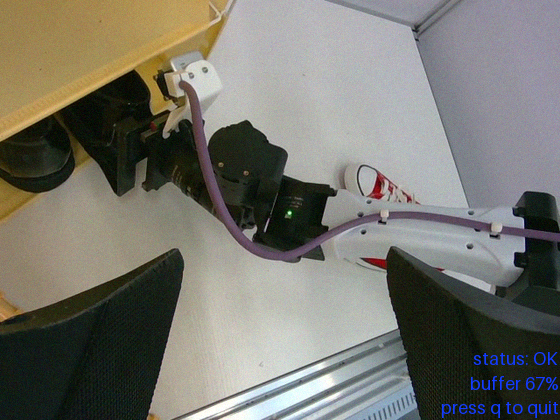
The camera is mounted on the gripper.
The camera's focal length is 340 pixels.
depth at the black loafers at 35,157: 13.1 inches
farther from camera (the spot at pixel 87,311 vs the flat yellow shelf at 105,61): The flat yellow shelf at 105,61
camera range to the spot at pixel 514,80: 30.6 inches
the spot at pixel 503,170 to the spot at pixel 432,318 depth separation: 28.4 inches
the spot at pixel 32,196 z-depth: 15.2 inches
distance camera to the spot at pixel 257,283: 19.6 inches
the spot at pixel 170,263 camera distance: 5.4 inches
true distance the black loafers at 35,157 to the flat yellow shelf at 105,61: 4.8 inches
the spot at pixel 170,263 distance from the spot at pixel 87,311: 2.0 inches
